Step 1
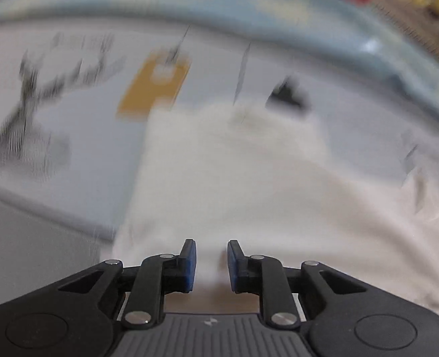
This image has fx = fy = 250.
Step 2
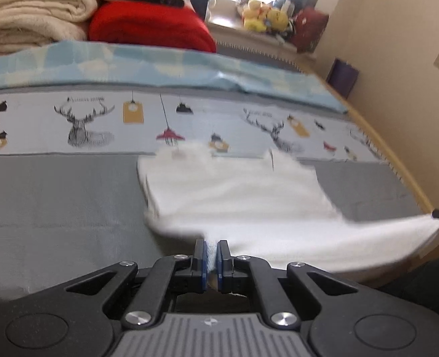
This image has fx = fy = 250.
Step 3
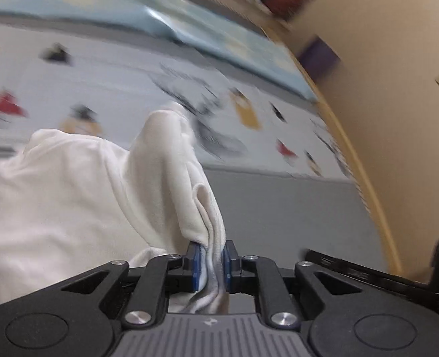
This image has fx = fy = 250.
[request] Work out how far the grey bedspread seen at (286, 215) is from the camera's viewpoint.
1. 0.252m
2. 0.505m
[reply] 2
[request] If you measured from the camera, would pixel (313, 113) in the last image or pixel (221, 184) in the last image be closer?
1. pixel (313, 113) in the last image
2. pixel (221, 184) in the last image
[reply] 2
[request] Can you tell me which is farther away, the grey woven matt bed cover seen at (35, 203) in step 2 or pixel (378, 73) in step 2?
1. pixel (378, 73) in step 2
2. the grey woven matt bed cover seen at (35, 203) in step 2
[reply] 1
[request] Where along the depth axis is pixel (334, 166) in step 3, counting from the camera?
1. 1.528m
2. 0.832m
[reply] 2
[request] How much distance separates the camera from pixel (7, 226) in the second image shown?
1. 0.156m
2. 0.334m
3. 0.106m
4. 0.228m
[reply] 2
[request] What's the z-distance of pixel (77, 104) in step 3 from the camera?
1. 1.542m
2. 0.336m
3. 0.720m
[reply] 2
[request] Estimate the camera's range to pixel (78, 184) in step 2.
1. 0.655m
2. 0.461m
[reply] 2
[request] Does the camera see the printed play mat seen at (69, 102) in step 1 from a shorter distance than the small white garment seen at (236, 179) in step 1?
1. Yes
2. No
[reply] 2
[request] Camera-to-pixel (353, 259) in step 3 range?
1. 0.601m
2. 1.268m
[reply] 1
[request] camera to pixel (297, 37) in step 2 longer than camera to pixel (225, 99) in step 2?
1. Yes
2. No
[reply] 1
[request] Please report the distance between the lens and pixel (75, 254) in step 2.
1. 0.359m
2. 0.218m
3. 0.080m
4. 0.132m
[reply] 1
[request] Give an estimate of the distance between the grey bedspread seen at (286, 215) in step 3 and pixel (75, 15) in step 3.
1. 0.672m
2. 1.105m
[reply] 1
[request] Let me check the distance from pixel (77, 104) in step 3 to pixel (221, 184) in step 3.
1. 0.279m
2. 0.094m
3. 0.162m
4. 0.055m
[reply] 1
